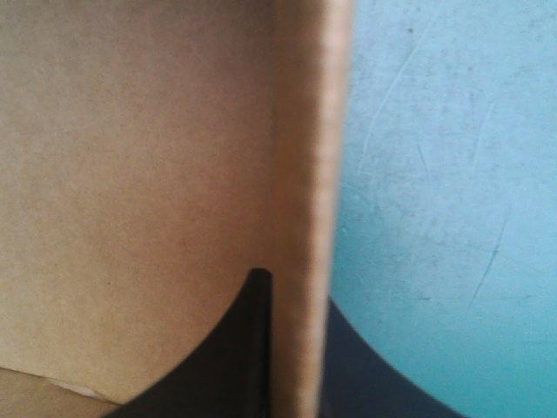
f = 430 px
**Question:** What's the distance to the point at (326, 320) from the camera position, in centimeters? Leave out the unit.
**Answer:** 9.1

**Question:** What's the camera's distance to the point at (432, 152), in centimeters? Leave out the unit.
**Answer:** 19.1

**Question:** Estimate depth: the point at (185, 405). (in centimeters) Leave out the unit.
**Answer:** 6.1

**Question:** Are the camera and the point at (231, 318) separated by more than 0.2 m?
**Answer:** No

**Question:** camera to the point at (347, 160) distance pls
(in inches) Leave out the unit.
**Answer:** 7.6

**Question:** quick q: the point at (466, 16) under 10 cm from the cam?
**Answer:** No

